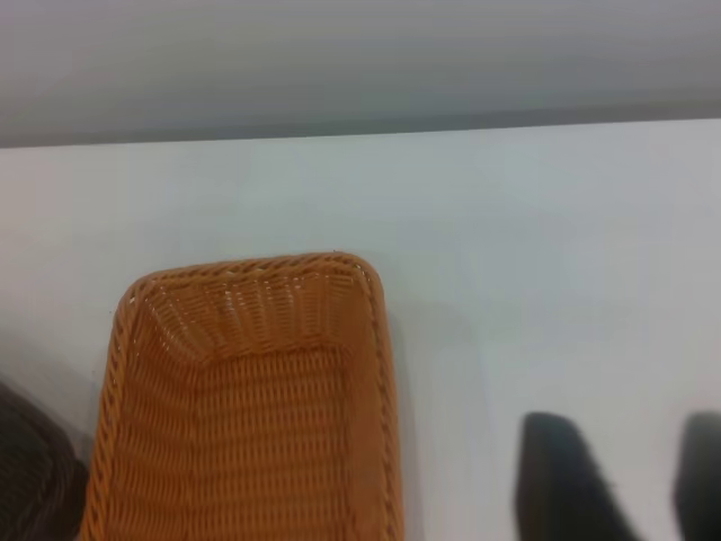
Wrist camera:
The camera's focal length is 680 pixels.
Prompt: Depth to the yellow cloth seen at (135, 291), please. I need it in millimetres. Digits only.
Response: Not visible

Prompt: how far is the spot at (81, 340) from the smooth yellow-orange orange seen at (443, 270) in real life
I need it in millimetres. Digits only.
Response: Not in view

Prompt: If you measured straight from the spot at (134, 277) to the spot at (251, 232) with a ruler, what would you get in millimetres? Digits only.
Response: 116

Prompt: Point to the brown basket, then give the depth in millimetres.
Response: (248, 417), 557 mm

